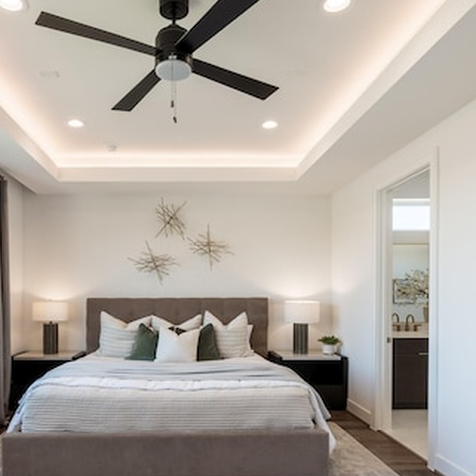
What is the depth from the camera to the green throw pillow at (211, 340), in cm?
437.5
